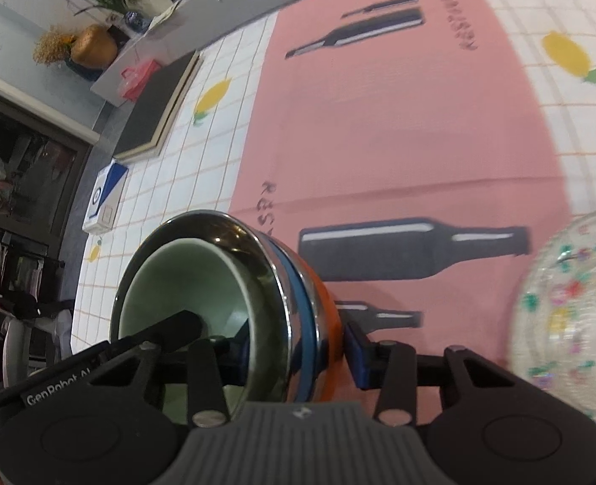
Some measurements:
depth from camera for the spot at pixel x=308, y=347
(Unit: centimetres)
11.0 centimetres.

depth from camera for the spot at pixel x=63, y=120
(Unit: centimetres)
177.7 centimetres.

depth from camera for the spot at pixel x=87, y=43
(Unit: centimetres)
138.8 centimetres.

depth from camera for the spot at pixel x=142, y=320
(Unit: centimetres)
15.0 centimetres.

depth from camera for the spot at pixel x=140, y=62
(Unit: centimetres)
158.6 centimetres.

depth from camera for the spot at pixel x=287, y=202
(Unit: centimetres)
27.7 centimetres.

